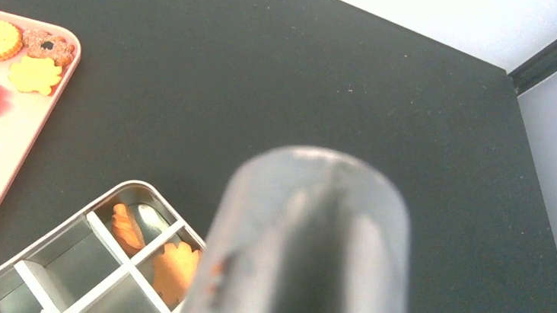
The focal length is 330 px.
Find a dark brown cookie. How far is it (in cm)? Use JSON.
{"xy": [47, 46], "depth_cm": 32.6}
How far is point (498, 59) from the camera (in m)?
0.570
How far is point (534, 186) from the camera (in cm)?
42.3
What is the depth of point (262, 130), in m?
0.352
